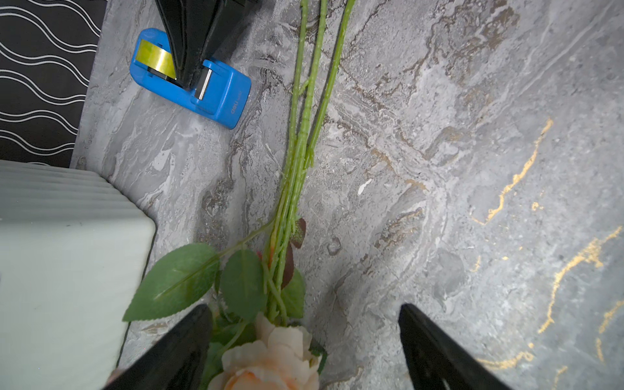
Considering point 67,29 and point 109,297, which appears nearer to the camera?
point 109,297

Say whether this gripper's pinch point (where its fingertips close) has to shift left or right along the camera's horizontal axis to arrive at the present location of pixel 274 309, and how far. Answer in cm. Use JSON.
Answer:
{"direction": "left", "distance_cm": 2.2}

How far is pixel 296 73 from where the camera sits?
0.174 m

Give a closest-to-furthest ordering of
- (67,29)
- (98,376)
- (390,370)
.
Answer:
1. (390,370)
2. (98,376)
3. (67,29)

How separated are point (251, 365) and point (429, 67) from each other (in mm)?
206

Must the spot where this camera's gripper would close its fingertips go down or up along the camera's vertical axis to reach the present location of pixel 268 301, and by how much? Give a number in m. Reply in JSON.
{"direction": "down", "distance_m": 0.021}

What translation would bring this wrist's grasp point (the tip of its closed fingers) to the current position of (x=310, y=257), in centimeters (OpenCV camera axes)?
(0.2, 0.7, 9.0)

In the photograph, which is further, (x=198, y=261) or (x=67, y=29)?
(x=67, y=29)

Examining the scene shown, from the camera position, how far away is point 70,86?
343 millimetres

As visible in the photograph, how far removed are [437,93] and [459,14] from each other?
4.9 cm

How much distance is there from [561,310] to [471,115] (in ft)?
0.385

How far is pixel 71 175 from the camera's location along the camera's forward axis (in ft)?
0.842

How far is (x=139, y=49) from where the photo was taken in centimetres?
18.5

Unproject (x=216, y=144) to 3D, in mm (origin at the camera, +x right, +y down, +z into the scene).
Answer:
(-96, -39, 228)

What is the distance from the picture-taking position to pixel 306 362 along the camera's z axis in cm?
12.5

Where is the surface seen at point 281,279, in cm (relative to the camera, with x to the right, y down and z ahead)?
(-1.9, 6.4, 15.7)

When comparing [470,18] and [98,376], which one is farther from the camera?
[98,376]

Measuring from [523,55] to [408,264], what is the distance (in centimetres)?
14.2

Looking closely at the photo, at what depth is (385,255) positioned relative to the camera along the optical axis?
0.162 m

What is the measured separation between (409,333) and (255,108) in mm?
197

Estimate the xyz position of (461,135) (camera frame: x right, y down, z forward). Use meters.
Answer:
(0.102, -0.031, 0.144)

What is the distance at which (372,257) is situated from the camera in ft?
0.542

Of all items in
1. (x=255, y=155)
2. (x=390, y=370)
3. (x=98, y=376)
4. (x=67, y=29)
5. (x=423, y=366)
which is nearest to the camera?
(x=423, y=366)

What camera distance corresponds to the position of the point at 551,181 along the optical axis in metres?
0.127

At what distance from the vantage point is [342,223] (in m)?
0.175

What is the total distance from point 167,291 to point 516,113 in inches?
9.04

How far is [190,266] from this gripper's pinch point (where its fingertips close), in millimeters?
81
